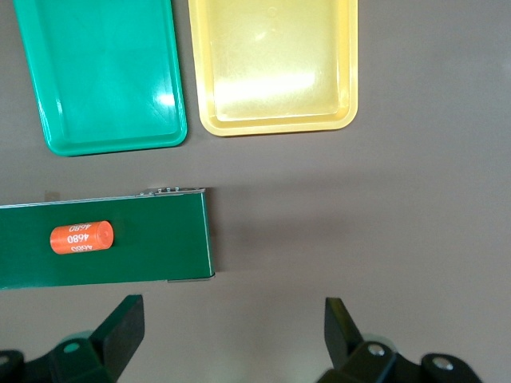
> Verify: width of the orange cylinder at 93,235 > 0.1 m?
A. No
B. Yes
A.
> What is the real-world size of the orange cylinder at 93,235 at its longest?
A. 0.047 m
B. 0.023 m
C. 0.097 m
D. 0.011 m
C.
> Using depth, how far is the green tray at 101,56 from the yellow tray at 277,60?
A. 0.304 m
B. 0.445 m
A.
